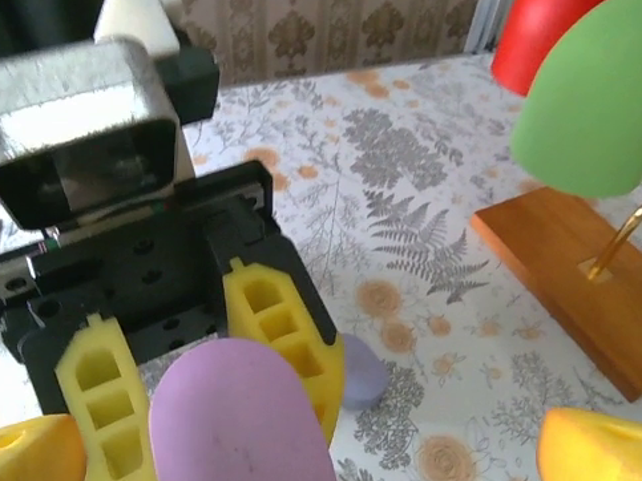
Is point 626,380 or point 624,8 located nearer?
point 624,8

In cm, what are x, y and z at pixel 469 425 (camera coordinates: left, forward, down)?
(-11.2, 39.4, 14.0)

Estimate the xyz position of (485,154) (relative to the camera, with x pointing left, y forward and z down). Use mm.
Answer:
(-193, 612, -100)

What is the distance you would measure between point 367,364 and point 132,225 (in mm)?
268

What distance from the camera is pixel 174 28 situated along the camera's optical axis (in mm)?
131

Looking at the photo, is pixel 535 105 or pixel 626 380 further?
pixel 626 380

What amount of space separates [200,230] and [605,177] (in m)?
0.248

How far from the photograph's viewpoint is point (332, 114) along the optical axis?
64.3 cm

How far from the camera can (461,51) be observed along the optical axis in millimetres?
859

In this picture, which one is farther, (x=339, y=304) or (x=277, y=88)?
(x=277, y=88)

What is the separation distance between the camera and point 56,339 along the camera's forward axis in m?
0.139

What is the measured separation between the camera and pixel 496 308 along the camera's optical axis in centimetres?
46.7

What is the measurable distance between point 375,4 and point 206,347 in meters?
0.718

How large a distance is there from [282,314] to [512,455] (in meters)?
0.303

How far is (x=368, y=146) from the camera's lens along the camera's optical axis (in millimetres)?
607

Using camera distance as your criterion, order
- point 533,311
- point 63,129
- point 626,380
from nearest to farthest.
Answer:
point 63,129
point 626,380
point 533,311

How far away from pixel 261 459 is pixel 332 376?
0.039 metres

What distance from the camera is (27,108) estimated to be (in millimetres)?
102

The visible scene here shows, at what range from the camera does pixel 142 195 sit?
5.59 inches

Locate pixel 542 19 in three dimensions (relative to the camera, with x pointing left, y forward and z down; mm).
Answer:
(-152, 358, -152)

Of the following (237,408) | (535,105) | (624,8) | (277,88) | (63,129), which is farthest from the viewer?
(277,88)

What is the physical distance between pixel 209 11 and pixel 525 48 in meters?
0.442

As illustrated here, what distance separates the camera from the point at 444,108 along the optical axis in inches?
26.37
